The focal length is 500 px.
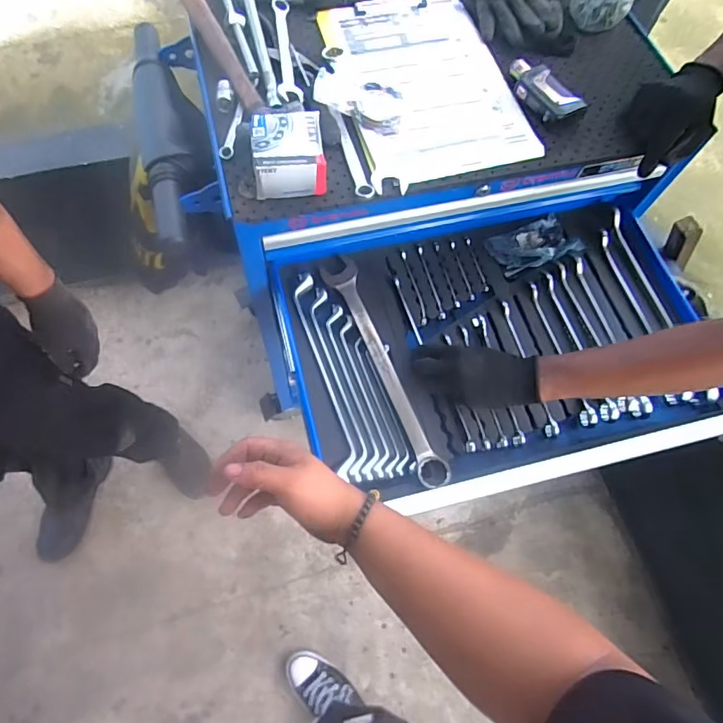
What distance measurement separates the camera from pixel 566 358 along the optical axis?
0.614 m

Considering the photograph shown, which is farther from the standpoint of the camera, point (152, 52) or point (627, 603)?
point (627, 603)

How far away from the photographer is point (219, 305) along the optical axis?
160.9 cm

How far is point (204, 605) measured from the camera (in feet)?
4.010

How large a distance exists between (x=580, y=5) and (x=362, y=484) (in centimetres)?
80.6

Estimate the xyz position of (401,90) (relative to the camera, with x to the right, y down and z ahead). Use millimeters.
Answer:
(55, -378, 689)

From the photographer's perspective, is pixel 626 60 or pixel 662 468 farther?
pixel 662 468

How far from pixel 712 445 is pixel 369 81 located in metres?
1.023

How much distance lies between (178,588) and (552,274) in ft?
3.624

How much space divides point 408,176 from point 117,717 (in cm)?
133.0

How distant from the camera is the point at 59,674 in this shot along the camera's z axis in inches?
45.92

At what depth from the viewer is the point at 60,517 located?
4.124 ft

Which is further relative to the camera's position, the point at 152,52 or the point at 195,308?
the point at 195,308

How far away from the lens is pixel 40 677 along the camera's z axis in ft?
3.803

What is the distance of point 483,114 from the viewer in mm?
697

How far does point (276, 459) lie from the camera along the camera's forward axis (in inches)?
18.24

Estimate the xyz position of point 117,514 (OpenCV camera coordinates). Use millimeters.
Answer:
(-658, 411, 1328)

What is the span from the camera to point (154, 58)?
0.757m

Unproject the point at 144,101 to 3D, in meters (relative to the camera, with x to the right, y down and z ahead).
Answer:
(-0.324, -0.388, 0.716)

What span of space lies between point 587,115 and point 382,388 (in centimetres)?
48.8

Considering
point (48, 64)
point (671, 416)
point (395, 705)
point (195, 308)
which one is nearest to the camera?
point (671, 416)

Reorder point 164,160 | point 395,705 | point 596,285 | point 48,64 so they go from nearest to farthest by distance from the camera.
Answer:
point 164,160 < point 596,285 < point 395,705 < point 48,64

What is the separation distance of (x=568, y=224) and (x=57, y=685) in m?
1.472
